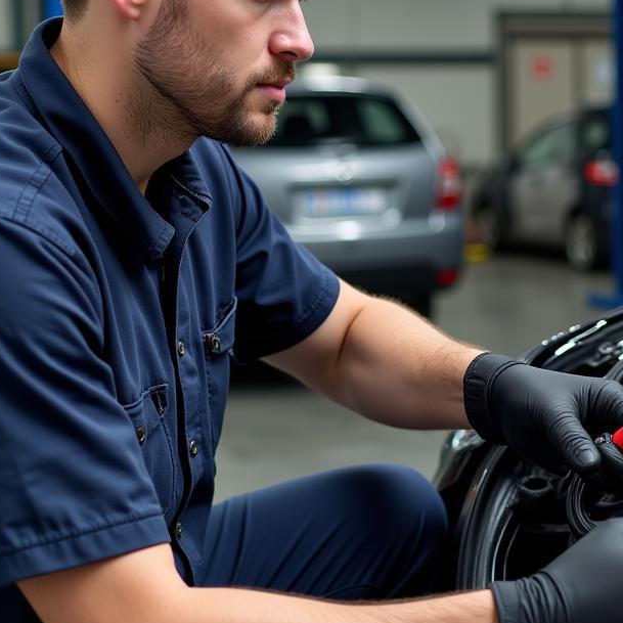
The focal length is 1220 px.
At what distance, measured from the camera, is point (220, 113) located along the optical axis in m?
1.41

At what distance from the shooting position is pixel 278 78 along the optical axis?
1.44 meters

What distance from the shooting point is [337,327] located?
1908 mm

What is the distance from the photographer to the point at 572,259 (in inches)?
398

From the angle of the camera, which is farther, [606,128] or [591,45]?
[591,45]

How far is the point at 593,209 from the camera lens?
9.56 meters

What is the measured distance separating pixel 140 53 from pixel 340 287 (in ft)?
2.13

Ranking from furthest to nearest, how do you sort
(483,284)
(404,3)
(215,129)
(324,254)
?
(404,3) > (483,284) > (324,254) > (215,129)

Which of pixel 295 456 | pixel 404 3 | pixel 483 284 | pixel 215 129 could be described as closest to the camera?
pixel 215 129

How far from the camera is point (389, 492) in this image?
1788mm

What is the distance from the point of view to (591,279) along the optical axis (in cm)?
946

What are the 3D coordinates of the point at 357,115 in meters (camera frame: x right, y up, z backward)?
(0.23, 0.97, -5.99)

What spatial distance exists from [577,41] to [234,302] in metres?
13.0

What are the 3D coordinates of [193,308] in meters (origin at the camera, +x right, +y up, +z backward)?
(-0.15, 0.00, -1.61)

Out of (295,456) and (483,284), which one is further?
(483,284)

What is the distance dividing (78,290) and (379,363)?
2.34 feet

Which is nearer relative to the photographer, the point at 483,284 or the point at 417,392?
the point at 417,392

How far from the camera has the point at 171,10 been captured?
1.35m

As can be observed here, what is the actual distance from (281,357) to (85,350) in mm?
794

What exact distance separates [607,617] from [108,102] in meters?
0.79

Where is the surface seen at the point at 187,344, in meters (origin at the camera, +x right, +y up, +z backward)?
(-0.16, -0.04, -1.57)

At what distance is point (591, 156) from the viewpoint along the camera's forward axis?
9565mm

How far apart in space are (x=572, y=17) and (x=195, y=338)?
13133 mm
